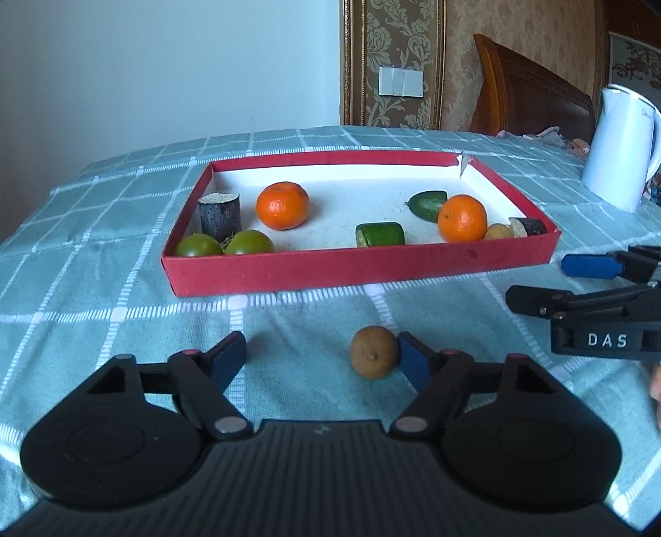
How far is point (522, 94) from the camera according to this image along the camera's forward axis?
1001mm

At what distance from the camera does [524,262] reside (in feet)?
0.720

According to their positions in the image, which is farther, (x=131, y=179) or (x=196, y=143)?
(x=196, y=143)

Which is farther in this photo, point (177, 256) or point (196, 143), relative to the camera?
point (196, 143)

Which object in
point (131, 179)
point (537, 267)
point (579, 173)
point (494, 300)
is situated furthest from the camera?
point (579, 173)

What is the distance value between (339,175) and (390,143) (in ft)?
0.758

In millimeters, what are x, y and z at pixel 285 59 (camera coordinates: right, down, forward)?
(-100, -558, 718)

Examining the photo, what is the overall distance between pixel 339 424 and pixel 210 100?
0.843m

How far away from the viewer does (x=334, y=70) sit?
740mm

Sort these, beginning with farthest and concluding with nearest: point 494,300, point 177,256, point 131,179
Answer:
point 131,179 > point 494,300 > point 177,256

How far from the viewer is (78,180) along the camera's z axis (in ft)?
1.402

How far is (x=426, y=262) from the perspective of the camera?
200 millimetres

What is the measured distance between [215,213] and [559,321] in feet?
0.797

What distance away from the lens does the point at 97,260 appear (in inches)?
9.04

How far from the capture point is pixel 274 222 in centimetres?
24.6

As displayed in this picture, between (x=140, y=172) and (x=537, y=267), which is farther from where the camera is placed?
(x=140, y=172)

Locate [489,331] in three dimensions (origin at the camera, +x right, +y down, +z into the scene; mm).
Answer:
(107, 45, 172)

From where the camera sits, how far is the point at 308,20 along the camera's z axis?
0.670 metres

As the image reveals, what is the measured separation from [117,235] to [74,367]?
0.533 feet

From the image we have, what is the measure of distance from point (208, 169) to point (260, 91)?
1.873ft

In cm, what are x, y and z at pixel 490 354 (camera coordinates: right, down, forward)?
(10.0, 5.5, 15.8)

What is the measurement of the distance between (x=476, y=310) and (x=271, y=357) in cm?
13.6

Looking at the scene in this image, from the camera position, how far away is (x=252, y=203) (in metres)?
0.301
